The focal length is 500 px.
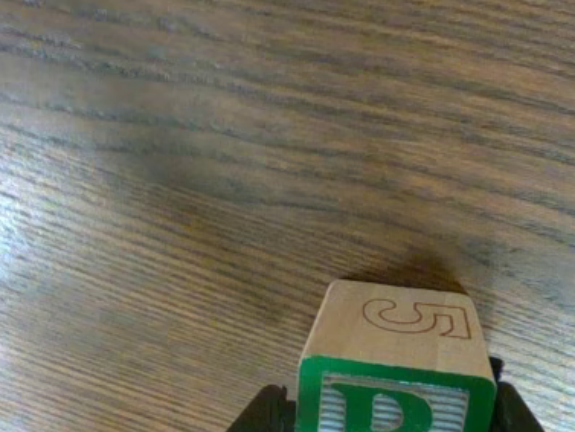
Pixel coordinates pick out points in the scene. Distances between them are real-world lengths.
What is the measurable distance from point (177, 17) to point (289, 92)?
2.6 cm

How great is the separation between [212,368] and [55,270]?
4.4 centimetres

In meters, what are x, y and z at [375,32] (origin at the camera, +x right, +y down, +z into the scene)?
(0.016, -0.033, 0.090)

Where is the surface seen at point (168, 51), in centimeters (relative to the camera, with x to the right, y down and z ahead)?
(-2.3, -3.2, 10.2)

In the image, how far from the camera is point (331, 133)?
9.7 centimetres

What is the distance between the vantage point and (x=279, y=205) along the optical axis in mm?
104

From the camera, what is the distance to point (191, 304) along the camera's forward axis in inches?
4.61

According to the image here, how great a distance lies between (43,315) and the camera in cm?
12.9

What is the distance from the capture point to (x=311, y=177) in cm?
10.1

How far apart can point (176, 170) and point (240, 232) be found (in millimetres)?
19

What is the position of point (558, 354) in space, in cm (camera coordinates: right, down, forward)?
(5.7, 2.9, 9.6)

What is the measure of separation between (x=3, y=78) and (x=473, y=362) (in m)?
0.110

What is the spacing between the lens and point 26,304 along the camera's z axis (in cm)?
13.0

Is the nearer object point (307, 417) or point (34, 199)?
point (307, 417)

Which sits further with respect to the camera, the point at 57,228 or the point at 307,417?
the point at 57,228

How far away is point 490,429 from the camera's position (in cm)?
7.1

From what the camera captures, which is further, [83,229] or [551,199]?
[83,229]

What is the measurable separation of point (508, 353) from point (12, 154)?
117 mm

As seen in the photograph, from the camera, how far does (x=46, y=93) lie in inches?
4.42

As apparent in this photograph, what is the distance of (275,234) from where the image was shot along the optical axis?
0.349ft

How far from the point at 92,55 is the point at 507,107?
82 millimetres
